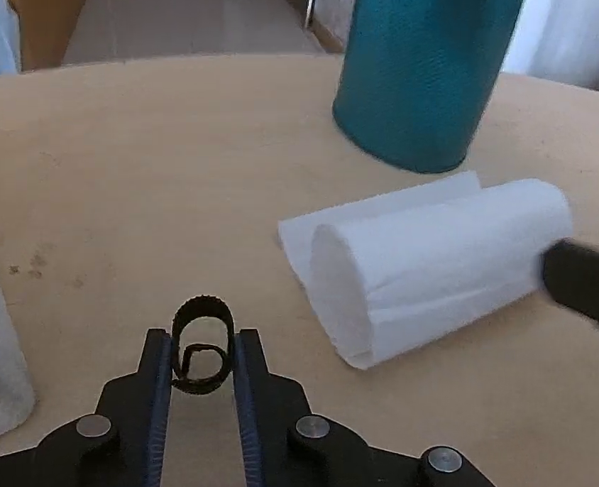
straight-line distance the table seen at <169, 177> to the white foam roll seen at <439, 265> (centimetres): 12.4
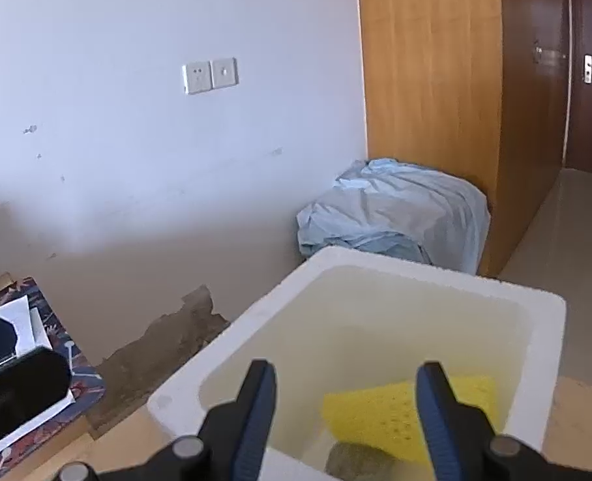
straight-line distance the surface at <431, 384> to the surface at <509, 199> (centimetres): 173.8
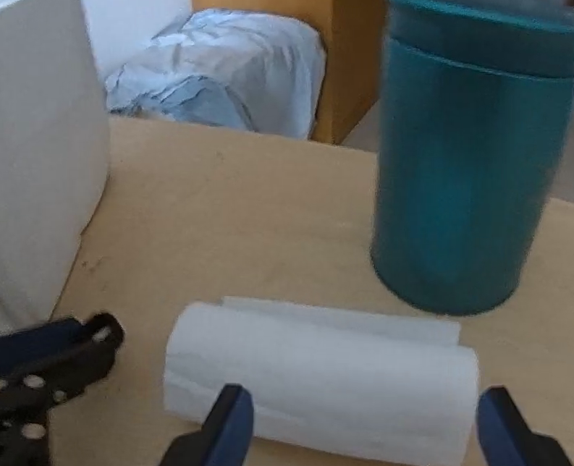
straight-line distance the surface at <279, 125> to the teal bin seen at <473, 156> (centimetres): 123.1
